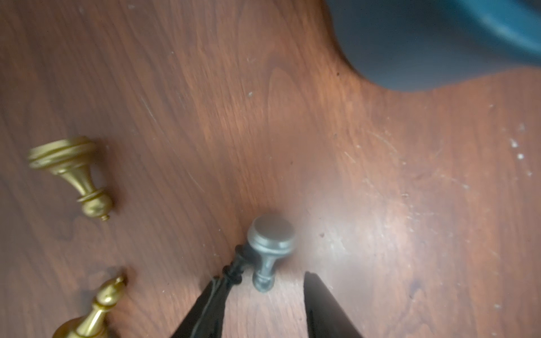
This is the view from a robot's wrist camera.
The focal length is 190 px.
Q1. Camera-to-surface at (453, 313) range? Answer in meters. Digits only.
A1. 0.121

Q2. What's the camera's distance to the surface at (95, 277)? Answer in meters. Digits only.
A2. 0.122

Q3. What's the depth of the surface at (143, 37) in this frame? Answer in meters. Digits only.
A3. 0.104

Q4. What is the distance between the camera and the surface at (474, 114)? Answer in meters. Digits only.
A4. 0.105

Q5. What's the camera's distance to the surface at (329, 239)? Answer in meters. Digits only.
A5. 0.116

